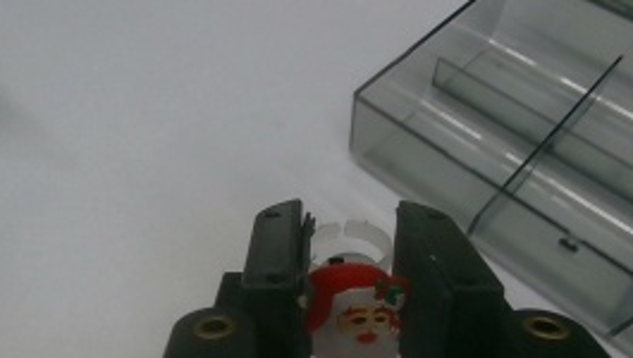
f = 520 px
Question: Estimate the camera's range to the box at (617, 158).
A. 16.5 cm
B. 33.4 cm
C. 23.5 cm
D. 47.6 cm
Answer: C.

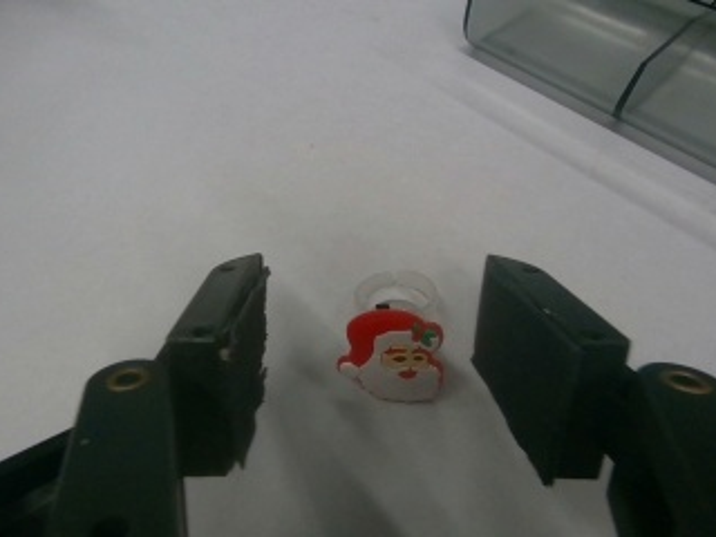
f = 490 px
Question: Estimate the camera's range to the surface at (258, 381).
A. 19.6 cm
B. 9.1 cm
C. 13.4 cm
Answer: B.

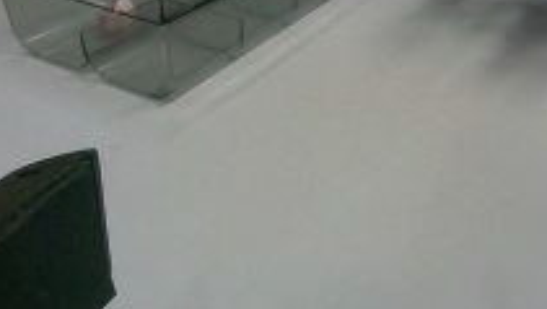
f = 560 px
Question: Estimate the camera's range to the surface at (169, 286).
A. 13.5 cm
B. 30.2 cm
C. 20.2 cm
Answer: C.

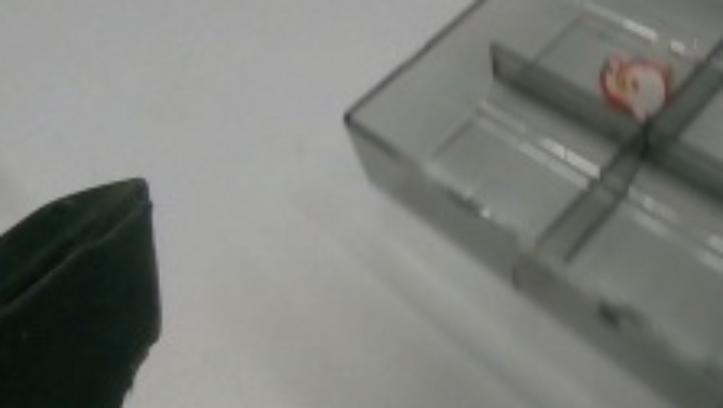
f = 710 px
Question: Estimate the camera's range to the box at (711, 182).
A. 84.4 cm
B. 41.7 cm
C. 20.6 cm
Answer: C.

